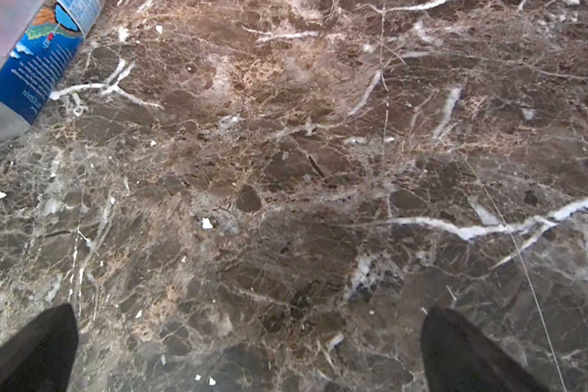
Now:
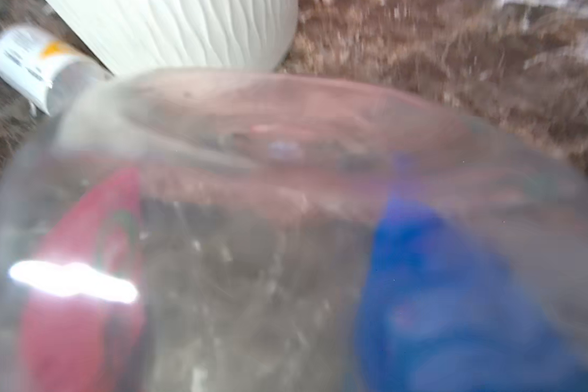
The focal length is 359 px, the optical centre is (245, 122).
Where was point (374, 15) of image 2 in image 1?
out of view
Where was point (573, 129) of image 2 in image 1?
out of view
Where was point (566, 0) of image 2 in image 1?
out of view
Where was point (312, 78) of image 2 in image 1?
out of view
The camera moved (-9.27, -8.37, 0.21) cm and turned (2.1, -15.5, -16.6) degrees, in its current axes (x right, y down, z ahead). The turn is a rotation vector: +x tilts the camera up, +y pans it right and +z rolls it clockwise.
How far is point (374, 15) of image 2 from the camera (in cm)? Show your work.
Match in image 1: out of view, so can't triangulate
Estimated depth ≈ 37.2 cm
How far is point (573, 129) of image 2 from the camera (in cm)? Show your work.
Match in image 1: out of view, so can't triangulate
Estimated depth ≈ 28.1 cm
